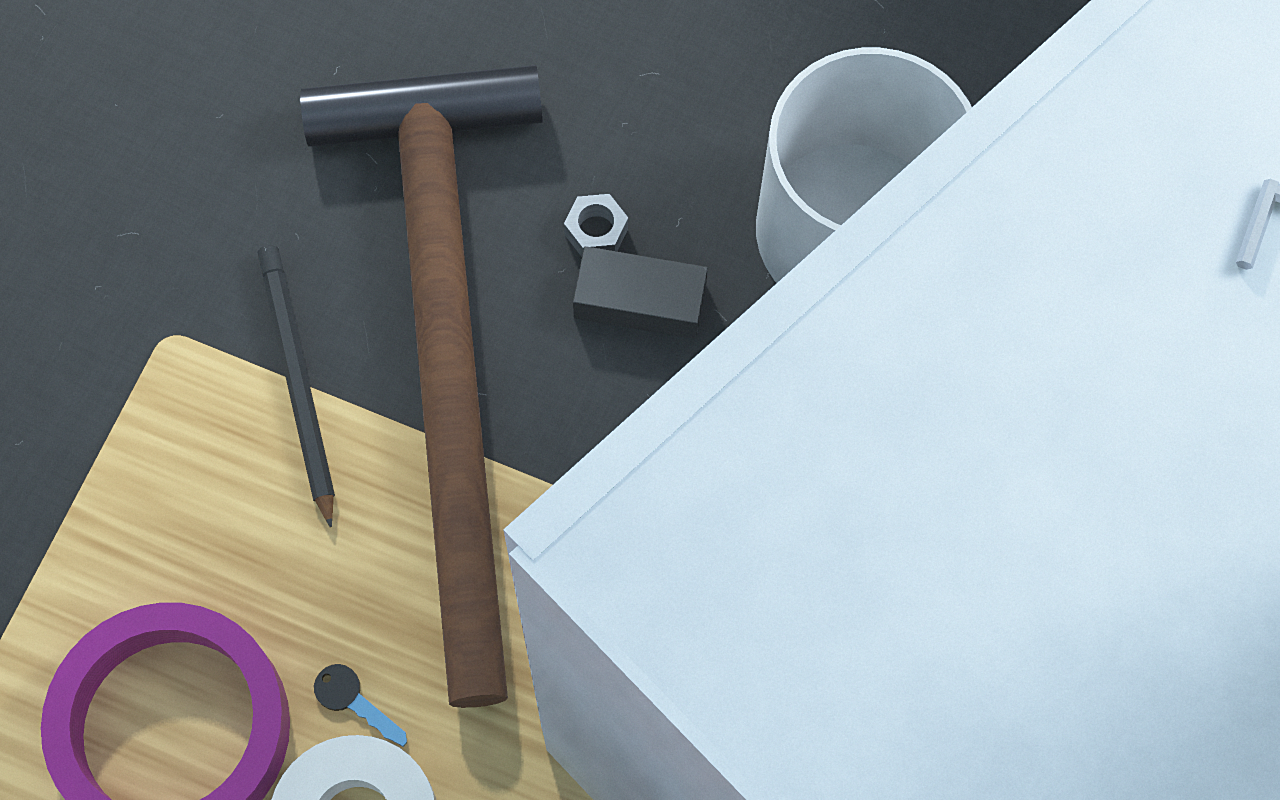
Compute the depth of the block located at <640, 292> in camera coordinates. 931mm
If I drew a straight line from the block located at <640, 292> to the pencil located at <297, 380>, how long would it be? 159mm
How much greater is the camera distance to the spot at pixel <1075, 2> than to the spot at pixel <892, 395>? 411mm
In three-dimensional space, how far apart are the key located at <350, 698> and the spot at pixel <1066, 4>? 477mm
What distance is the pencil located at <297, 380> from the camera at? 925mm
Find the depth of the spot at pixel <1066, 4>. 1006mm
